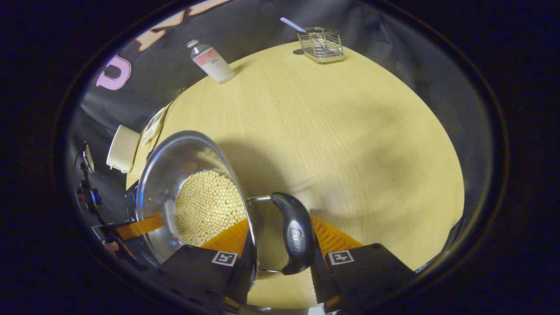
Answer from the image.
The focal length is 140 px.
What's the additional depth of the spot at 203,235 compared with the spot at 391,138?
~3.1 cm
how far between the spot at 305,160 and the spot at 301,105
~10.5 cm
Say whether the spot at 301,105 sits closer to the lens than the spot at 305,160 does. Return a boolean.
False
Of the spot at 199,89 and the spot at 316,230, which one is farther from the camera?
The spot at 199,89
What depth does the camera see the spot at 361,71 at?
~19.2 cm
